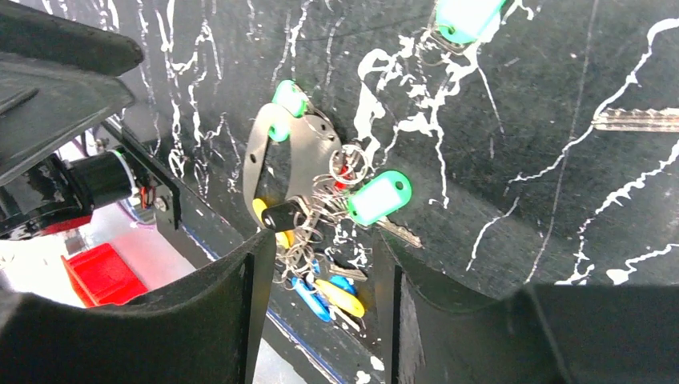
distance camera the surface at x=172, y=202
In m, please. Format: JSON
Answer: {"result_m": 0.402}
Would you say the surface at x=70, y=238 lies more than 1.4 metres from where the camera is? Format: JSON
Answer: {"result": false}
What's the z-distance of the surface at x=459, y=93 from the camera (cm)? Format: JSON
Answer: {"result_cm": 16.1}
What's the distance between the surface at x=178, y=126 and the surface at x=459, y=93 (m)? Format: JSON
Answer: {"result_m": 0.274}
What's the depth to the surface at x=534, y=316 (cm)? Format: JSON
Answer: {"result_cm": 3.4}
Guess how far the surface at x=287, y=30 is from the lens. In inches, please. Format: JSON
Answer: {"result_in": 8.2}
